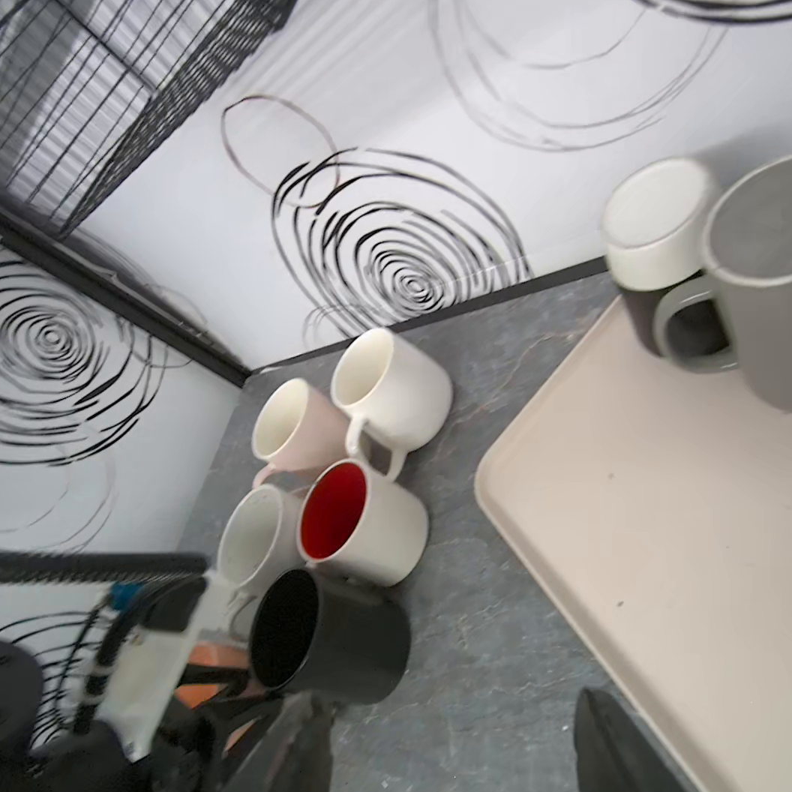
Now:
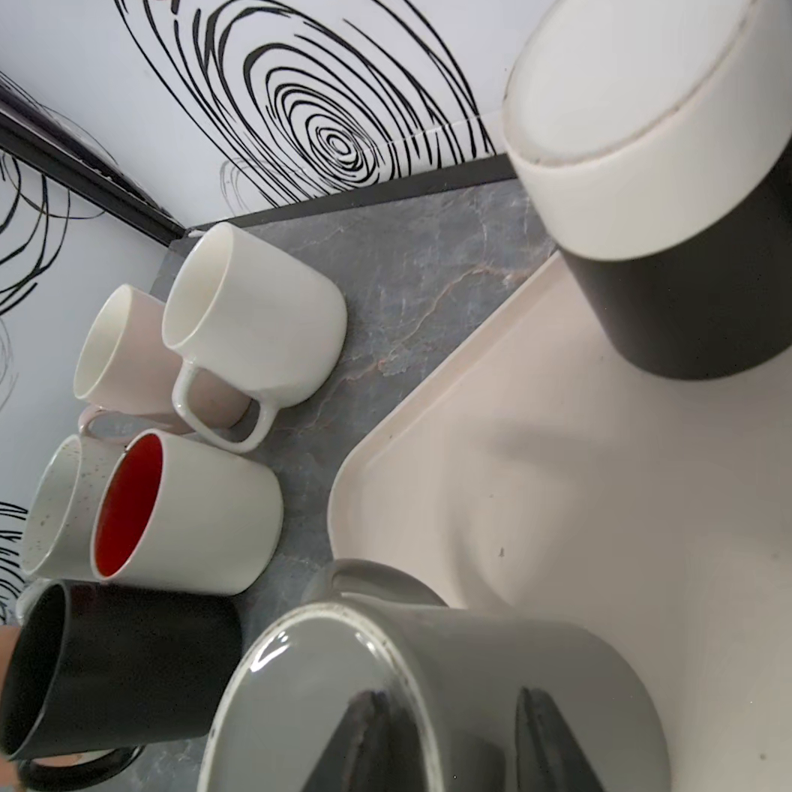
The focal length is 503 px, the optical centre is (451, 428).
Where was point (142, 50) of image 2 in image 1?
[278, 240]
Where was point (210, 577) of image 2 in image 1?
[384, 566]
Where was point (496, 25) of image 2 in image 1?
[540, 206]
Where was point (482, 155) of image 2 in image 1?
[523, 280]
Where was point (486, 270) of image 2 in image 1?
[552, 336]
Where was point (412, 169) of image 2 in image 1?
[470, 295]
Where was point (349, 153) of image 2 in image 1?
[423, 290]
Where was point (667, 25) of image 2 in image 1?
[671, 195]
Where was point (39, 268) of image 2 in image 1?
[140, 406]
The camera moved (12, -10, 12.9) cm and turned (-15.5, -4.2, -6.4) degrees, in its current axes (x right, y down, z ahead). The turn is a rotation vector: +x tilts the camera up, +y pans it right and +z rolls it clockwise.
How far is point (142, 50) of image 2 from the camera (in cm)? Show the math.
Match in image 1: (278, 240)
Lens distortion: small, but non-square pixels can throw off triangulation
Depth by eye ≈ 41.2 cm
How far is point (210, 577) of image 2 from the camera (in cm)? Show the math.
Match in image 1: (384, 566)
Lens distortion: small, but non-square pixels can throw off triangulation
Depth by eye ≈ 29.9 cm
